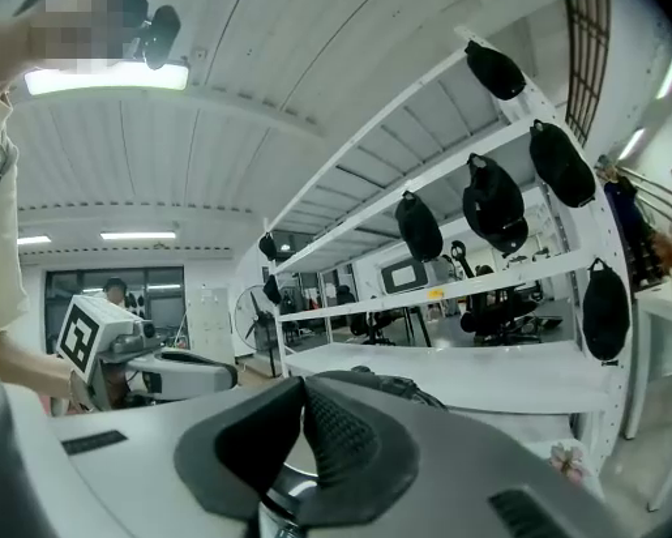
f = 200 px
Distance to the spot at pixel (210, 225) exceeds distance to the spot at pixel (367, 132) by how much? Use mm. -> Around 2310 mm
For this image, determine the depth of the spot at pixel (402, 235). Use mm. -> Around 751 mm
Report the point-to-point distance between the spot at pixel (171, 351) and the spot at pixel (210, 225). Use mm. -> Around 3839 mm
